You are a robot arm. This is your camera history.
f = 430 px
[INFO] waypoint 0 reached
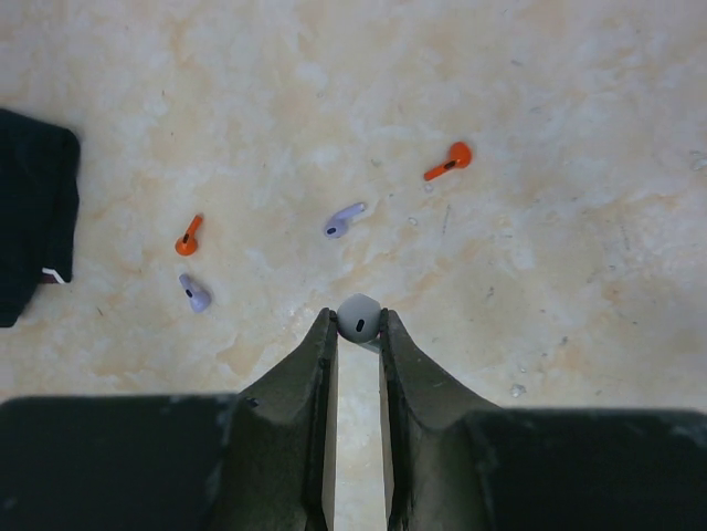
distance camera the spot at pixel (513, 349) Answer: Approximately 27.8 cm
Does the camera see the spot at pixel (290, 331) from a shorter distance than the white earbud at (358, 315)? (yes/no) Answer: No
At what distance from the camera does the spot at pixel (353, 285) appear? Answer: Approximately 30.2 cm
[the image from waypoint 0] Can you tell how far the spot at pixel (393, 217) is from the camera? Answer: Approximately 29.1 cm
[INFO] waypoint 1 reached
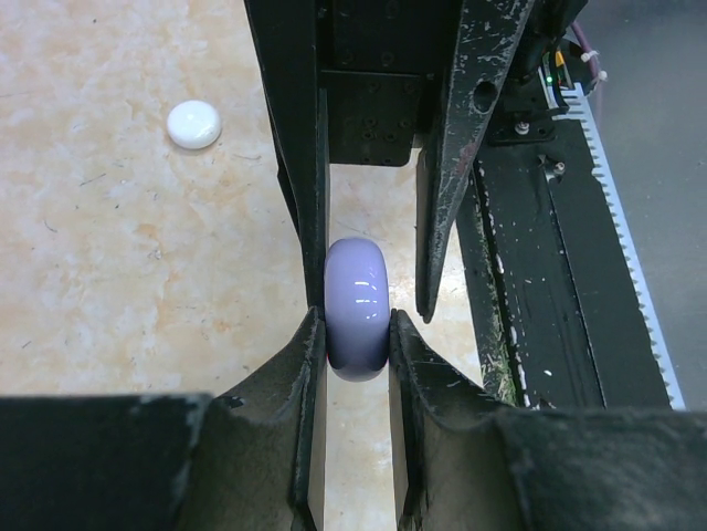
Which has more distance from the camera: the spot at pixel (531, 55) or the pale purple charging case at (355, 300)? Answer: The spot at pixel (531, 55)
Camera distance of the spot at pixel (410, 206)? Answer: Approximately 39.8 cm
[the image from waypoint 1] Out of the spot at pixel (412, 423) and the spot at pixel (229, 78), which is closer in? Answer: The spot at pixel (412, 423)
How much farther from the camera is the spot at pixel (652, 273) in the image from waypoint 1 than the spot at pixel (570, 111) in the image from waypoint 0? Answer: 12.2 cm
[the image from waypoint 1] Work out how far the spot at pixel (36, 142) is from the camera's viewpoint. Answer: Approximately 40.5 cm
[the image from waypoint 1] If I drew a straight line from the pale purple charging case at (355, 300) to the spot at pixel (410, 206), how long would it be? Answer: Approximately 28.3 cm
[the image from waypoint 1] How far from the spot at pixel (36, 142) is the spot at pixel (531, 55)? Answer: Approximately 47.7 cm
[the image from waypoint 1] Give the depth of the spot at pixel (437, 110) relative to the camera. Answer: Approximately 14.9 cm
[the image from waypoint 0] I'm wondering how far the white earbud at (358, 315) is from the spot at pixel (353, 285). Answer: Approximately 16.3 cm
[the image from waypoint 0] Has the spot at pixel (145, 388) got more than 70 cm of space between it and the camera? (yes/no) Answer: No
